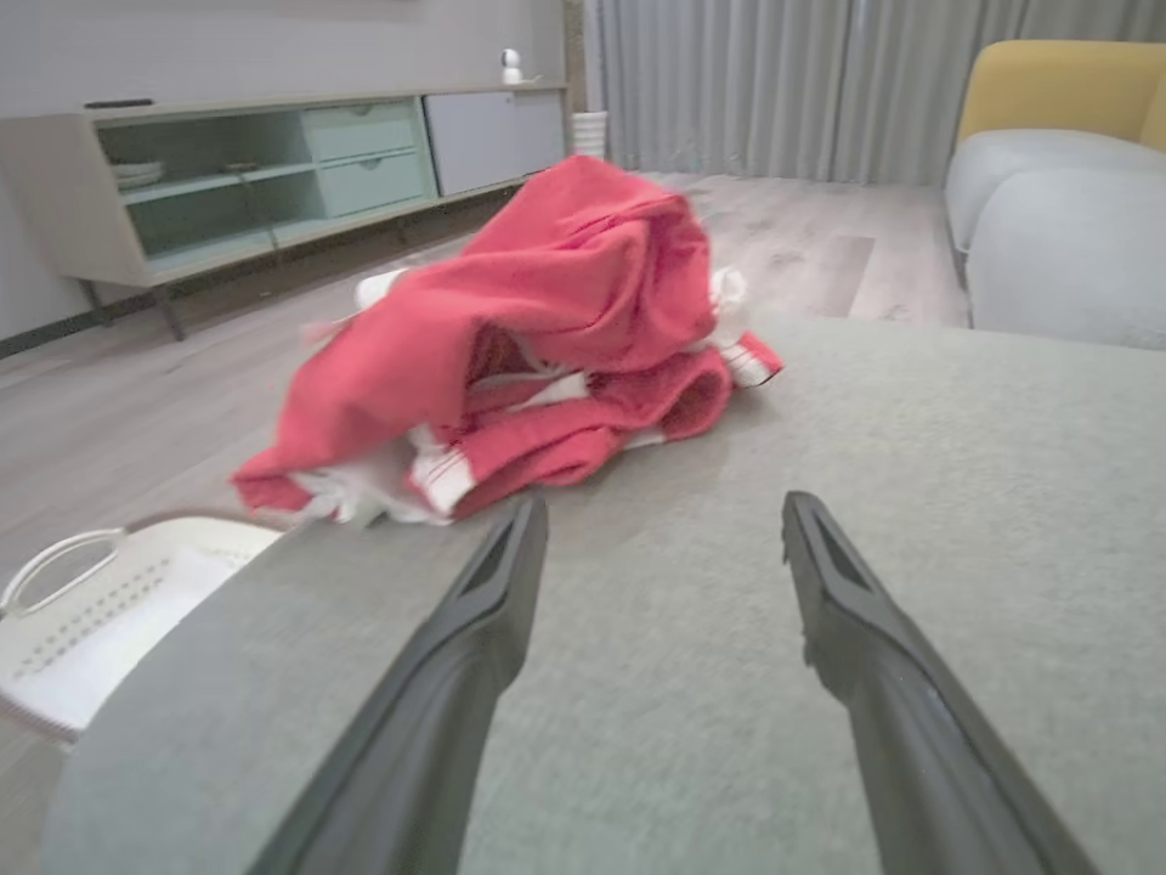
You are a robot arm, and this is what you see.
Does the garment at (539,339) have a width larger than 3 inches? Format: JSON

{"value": true}

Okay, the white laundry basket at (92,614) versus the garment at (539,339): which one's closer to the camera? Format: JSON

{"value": "garment"}

